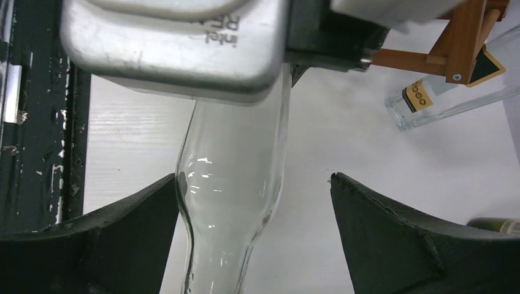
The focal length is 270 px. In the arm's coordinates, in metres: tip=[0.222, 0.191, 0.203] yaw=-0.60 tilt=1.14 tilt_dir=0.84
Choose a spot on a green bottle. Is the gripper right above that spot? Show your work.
Green bottle: at (506, 226)
Going straight down, the gripper lands at: (214, 195)
Error right in the image ≈ 0.402 m
Error up in the image ≈ -0.038 m
Image right, in the arm's axes = (cos(yaw), sin(yaw)) = (cos(-0.60), sin(-0.60)) = (0.825, -0.565)
Image up, in the arm's axes = (-sin(yaw), cos(yaw)) = (0.565, 0.825)
Move = error right * image right + error up * image up = 0.402 * (0.825, -0.565) + (-0.038) * (0.565, 0.825) = (0.310, -0.258) m
New position = tip + move = (0.222, 0.191) + (0.310, -0.258) = (0.532, -0.067) m
Length of the move = sqrt(0.310^2 + (-0.258)^2) = 0.403 m
Lined up (within 0.02 m)? 0.403 >= 0.02, so no
